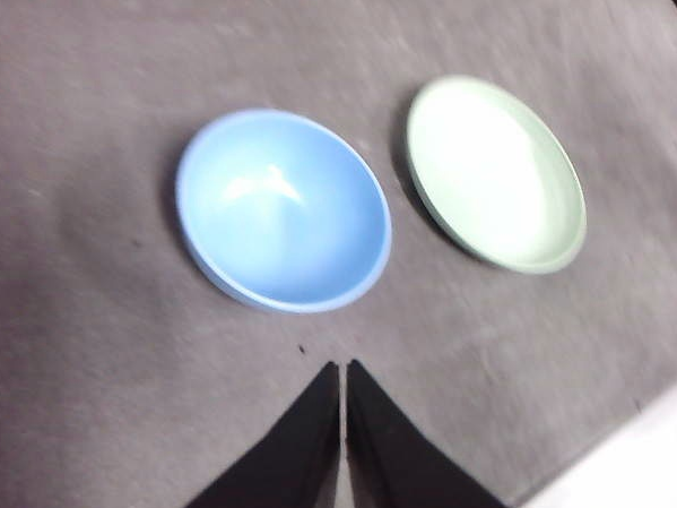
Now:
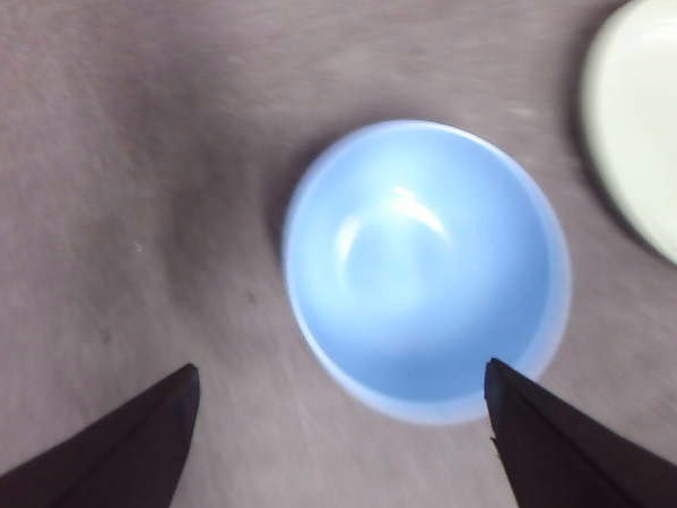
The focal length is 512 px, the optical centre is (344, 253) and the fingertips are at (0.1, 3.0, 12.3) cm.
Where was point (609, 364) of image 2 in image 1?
[426, 321]
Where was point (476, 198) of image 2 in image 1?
[329, 180]
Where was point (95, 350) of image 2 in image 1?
out of view
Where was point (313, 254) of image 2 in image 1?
[199, 201]
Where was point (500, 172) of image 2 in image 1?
[348, 163]
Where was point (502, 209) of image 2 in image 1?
[348, 191]
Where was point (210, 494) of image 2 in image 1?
[84, 405]
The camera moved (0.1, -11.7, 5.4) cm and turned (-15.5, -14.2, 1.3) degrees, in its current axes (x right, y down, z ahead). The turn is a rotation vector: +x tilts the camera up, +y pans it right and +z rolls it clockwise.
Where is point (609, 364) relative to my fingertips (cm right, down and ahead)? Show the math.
Match in image 1: (426, 321)
Lens distortion: small
With the camera's turn undone = (426, 321) rotated by (15.5, 14.2, -1.3) degrees = (565, 177)
Shift in y = 177 − 364 = -187 px
Pixels from centre = 177 − 253 = -76 px
Depth = (focal length × move down − pixels from centre × move ahead) ÷ shift = (512 × (-11.7) − (-76) × 5.4) ÷ (-187) = (-5990.4 − (-410.4)) ÷ (-187) = -5580 ÷ (-187) = 29.8 cm
Right of the camera = (x − centre x) × depth ÷ focal length = (609 − 344) × 29.8 ÷ 512 = 15.4 cm
Down from the camera = (y − centre y) × depth ÷ focal length = (364 − 253) × 29.8 ÷ 512 = 6.5 cm
From the fingertips = (right, down, depth) − fingertips = (15.4, 6.5, 29.8) − (0.1, 3.0, 12.3) = (15.3, 3.5, 17.5) cm
Is that point where the fingertips would close? no
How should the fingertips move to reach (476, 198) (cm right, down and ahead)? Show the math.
Match in image 1: (329, 180)
Lens distortion: small
With the camera's turn undone = (329, 180) rotated by (15.5, 14.2, -1.3) degrees = (459, 23)
Shift in y = 23 − 198 = -175 px
Pixels from centre = 23 − 253 = -230 px
Depth = (focal length × move down − pixels from centre × move ahead) ÷ shift = (512 × (-11.7) − (-230) × 5.4) ÷ (-175) = (-5990.4 − (-1242)) ÷ (-175) = -4748.4 ÷ (-175) = 27.1 cm
Right of the camera = (x − centre x) × depth ÷ focal length = (476 − 344) × 27.1 ÷ 512 = 7.0 cm
Down from the camera = (y − centre y) × depth ÷ focal length = (198 − 253) × 27.1 ÷ 512 = -2.9 cm
From the fingertips = (right, down, depth) − fingertips = (7.0, -2.9, 27.1) − (0.1, 3.0, 12.3) = (6.9, -5.9, 14.8) cm
Is that point where the fingertips would close? no
